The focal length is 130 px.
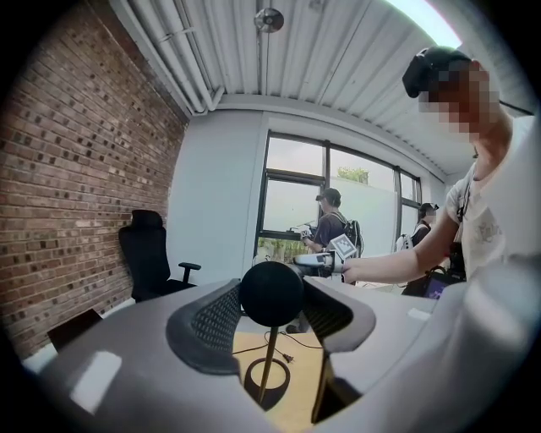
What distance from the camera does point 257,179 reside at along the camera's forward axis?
148.8 cm

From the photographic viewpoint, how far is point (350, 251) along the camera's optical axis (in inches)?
12.54

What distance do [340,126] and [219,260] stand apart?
2.504 m

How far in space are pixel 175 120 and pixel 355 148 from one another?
2.739m

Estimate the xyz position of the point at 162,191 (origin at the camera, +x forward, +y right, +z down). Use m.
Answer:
(1.243, -1.265, -0.289)

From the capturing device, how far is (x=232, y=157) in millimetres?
1478

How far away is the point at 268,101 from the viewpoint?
1.359 metres

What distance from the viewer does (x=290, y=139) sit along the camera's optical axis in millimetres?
1804

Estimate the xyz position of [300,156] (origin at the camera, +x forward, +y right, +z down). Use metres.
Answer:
(1.823, 0.476, -0.919)

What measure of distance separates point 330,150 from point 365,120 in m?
0.782

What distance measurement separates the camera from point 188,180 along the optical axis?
142.9 cm

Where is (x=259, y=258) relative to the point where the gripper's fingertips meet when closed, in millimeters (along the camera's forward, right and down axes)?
(1412, -136, 471)

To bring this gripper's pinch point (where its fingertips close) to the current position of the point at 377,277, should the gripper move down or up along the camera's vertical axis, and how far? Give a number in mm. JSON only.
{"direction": "down", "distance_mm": 123}

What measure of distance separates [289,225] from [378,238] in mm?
1676

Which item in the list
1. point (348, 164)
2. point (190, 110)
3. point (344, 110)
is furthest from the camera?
point (348, 164)

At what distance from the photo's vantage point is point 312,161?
1.831 m

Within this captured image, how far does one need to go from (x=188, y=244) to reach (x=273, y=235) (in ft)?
3.622

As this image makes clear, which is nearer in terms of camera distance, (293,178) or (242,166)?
(242,166)

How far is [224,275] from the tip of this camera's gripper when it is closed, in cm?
159.6

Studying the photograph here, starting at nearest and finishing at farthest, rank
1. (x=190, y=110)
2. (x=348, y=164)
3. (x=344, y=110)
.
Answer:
(x=190, y=110), (x=344, y=110), (x=348, y=164)

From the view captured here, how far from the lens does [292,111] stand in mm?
1417

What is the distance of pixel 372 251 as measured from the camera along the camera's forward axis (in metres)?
1.840

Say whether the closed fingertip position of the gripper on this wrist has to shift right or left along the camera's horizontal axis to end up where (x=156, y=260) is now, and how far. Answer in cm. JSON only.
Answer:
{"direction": "left", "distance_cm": 105.7}

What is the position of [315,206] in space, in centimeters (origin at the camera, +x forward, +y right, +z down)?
(180.4, 67.7, -13.3)

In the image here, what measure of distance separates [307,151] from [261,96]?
104.3 centimetres

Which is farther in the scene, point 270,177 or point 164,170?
point 270,177

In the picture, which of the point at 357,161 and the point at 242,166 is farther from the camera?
the point at 357,161
